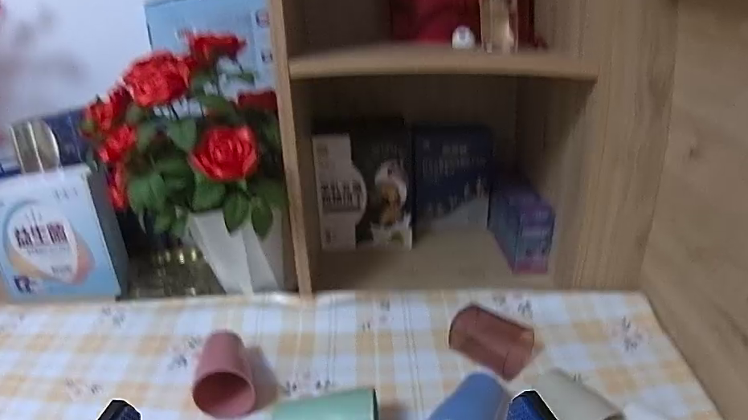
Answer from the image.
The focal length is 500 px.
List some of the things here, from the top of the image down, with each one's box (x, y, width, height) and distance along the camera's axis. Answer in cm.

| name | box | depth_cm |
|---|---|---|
| red rose bouquet | [83, 33, 203, 205] | 59.7 |
| brown transparent cup | [448, 304, 88, 77] | 54.7 |
| pink cup | [193, 331, 64, 88] | 58.0 |

